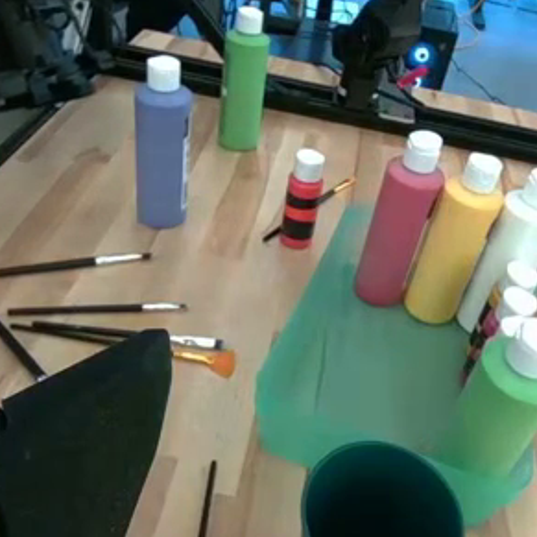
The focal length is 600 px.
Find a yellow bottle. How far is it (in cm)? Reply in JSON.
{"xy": [467, 207], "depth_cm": 47.3}
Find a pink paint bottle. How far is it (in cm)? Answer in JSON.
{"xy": [414, 179], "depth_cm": 47.6}
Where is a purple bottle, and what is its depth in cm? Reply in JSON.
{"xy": [165, 100], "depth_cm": 51.0}
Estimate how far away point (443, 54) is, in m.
2.514
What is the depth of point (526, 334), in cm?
32.5
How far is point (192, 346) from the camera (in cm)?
48.5
